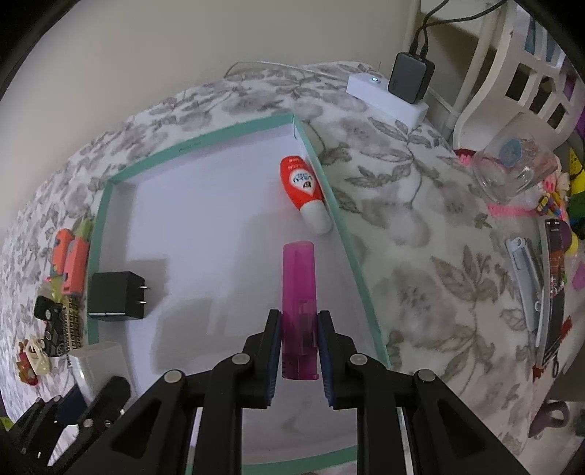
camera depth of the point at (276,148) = 212 millimeters
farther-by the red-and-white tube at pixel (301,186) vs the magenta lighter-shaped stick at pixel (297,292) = 50 millimeters
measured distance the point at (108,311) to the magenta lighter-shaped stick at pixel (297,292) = 155 millimeters
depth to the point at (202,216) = 186 millimeters
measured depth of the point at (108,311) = 131 millimeters
